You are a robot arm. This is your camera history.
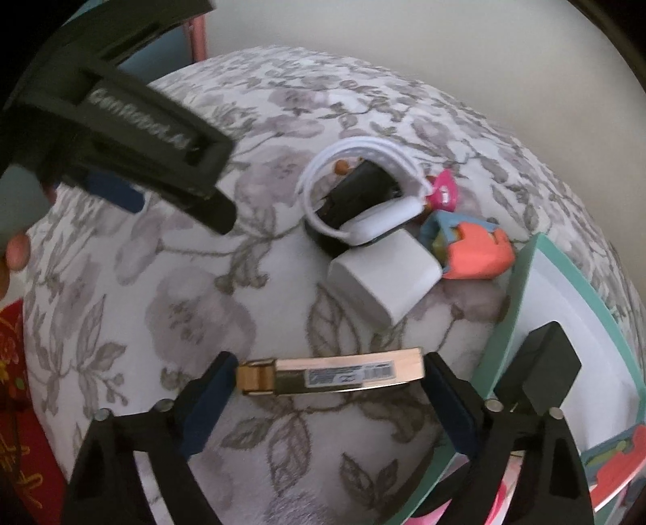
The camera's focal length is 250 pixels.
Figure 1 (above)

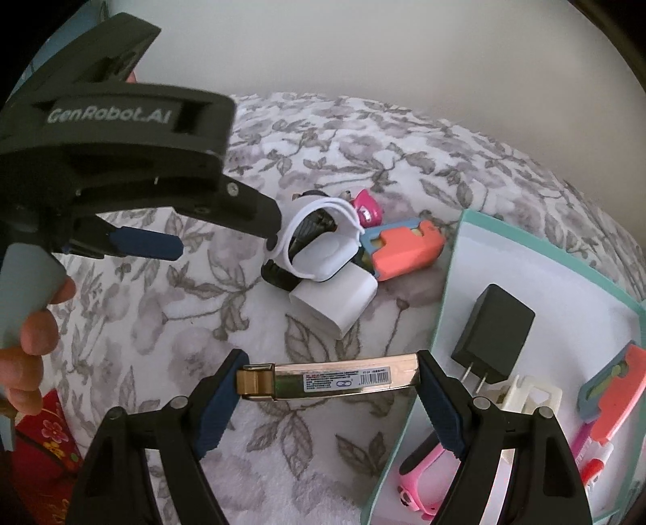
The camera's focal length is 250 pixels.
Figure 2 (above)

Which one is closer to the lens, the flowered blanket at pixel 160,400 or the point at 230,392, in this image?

The point at 230,392

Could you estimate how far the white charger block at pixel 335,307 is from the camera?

14.7 centimeters

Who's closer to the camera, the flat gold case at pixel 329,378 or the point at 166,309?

The flat gold case at pixel 329,378

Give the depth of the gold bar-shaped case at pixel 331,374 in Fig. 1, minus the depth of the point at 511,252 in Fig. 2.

-7.9 centimeters

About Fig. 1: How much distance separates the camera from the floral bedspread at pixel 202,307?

12.6 centimeters

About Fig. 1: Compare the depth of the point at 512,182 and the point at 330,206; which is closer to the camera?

The point at 330,206

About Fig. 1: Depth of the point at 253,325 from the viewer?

12.4 centimeters

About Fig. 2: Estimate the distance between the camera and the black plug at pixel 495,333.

12.2 centimeters

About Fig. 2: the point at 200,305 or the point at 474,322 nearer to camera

The point at 474,322

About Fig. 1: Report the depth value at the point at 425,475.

7.9 centimeters

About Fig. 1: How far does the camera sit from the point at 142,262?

13.5 centimeters

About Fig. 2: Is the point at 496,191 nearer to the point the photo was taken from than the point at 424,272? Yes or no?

No

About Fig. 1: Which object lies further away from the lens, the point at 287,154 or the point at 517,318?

The point at 287,154

